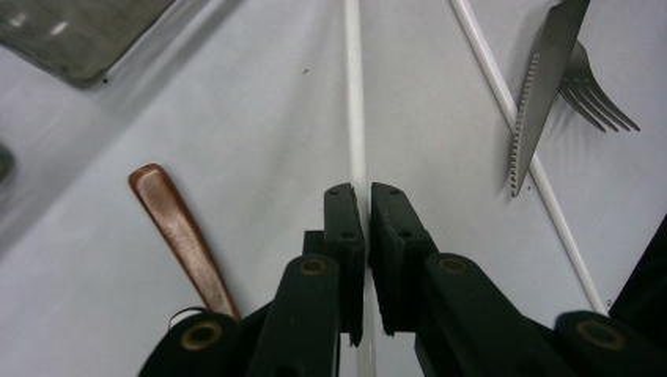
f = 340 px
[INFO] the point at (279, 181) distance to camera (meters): 0.160
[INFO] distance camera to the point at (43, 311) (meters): 0.145
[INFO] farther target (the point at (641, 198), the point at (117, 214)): point at (641, 198)
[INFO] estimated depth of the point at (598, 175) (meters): 0.176
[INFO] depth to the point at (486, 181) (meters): 0.170
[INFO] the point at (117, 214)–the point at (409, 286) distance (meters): 0.139
